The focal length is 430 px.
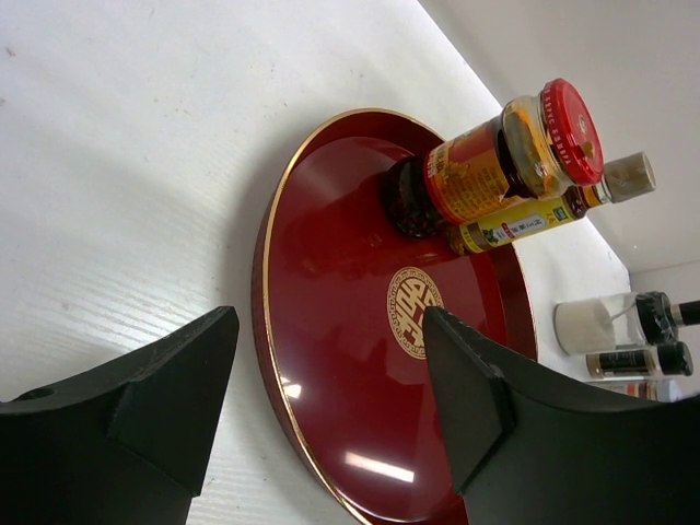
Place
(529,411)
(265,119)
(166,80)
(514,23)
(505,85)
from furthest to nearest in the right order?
(505,85) > (514,23) > (265,119) > (166,80) > (529,411)

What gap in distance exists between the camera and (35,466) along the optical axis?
0.057 metres

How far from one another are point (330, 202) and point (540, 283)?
336 millimetres

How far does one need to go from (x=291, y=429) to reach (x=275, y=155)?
16.0 cm

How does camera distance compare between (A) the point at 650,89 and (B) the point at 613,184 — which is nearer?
(B) the point at 613,184

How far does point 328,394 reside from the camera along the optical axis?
246 mm

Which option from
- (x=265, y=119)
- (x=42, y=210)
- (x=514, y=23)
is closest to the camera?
(x=42, y=210)

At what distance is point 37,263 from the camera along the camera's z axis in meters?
0.167

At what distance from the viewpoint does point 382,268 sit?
1.005 feet

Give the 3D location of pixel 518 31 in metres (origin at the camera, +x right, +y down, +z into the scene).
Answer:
(0.207, -0.278, 0.493)

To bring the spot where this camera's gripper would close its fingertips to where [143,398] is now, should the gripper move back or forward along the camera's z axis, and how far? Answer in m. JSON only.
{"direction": "back", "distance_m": 0.066}

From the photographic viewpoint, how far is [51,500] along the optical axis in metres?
0.062

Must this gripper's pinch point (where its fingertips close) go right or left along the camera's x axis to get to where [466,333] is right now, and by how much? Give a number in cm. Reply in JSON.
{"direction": "right", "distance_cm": 3.8}

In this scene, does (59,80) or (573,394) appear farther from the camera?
(59,80)

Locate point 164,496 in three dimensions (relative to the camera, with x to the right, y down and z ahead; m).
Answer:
(-0.039, 0.050, 0.093)

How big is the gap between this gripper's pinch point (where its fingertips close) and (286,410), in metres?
0.076

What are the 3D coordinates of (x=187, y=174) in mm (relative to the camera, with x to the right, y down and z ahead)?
(-80, -49, 221)

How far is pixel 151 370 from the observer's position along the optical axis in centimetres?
8.9

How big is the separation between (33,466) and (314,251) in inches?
8.37

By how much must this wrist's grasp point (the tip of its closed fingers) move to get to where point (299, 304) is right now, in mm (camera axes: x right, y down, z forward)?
(-20, 4, 97)

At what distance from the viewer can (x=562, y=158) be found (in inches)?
9.09

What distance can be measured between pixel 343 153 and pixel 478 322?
0.639 ft

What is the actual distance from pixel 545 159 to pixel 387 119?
126mm

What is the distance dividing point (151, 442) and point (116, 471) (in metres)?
0.013

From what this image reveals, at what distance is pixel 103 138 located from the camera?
19.6cm

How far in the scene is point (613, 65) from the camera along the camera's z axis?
500mm

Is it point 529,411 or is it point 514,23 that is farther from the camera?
point 514,23
